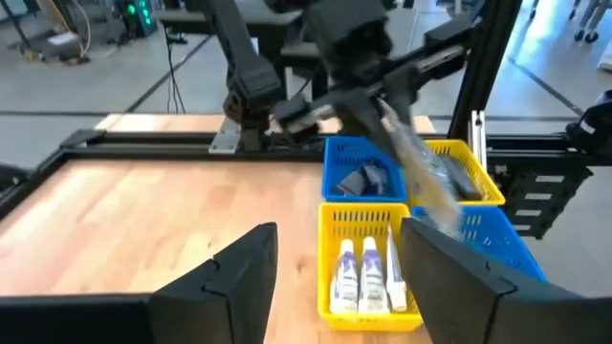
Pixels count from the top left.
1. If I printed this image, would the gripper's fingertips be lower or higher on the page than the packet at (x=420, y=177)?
lower
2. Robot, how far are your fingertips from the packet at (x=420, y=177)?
154 millimetres
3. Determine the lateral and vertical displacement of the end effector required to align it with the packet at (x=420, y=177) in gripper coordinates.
right 77 millimetres / down 29 millimetres
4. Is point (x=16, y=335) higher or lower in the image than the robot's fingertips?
lower
